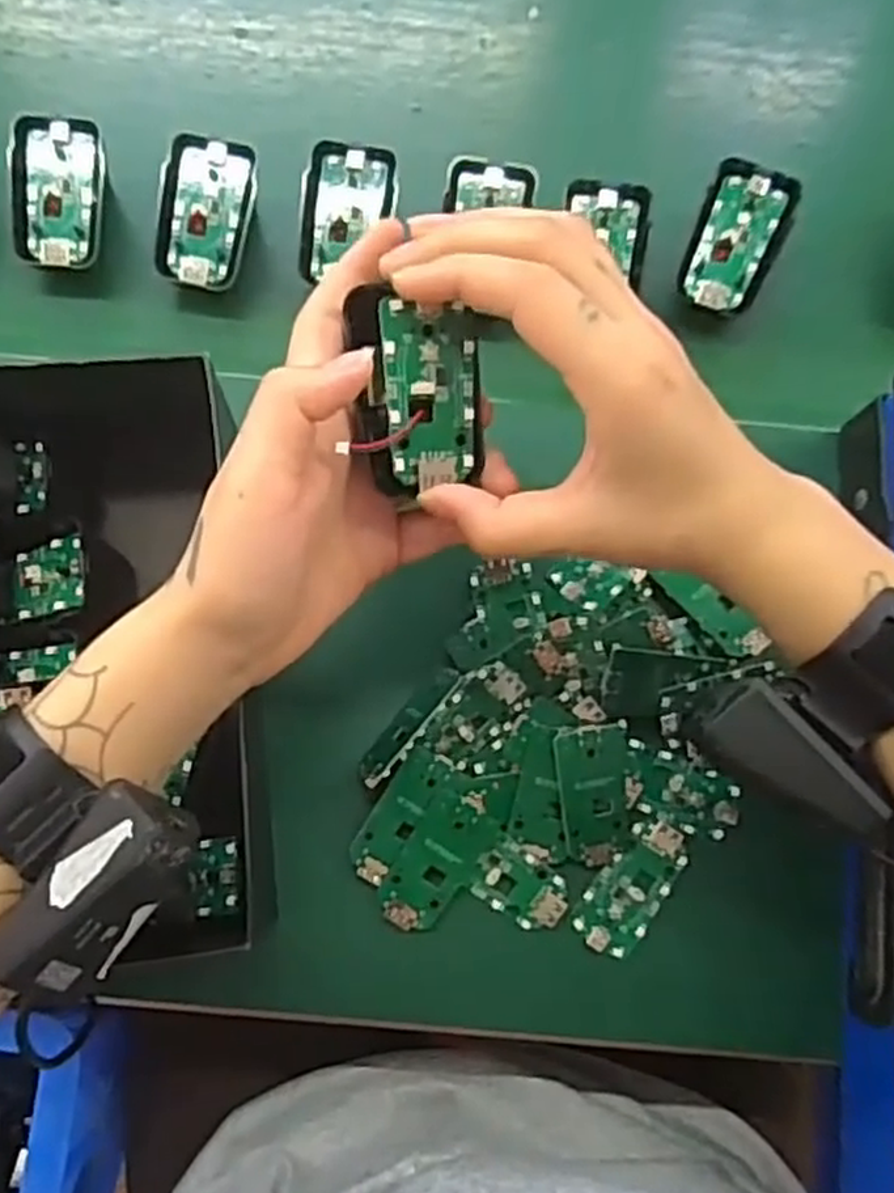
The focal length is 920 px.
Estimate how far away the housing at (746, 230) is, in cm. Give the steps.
Edges: (764, 168), (710, 318)
Real size ~ 7.8 cm
Size in pixels = sqrt((764 - 710)**2 + (318 - 168)**2) = 159 px
Depth = focal length * real size / size in pixels = 920 * 7.8 / 159 = 45.1 cm
